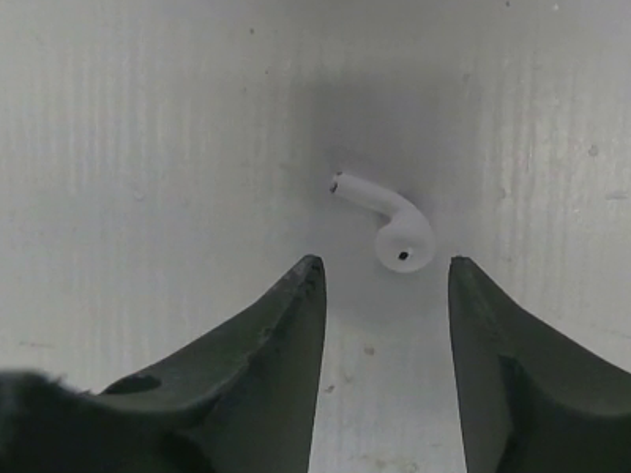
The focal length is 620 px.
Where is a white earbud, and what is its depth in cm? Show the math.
Pixel: (407, 245)
Edge pixels: (360, 178), (421, 267)
Span in the image = √((421 - 360)² + (267 - 178)²) = 108 px
Actual span ≈ 2.9 cm
Depth = focal length · actual span / span in the image = 620 · 2.9 / 108 = 16.6 cm
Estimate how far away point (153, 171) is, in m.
0.17
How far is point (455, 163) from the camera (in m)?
0.16
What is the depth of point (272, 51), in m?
0.16
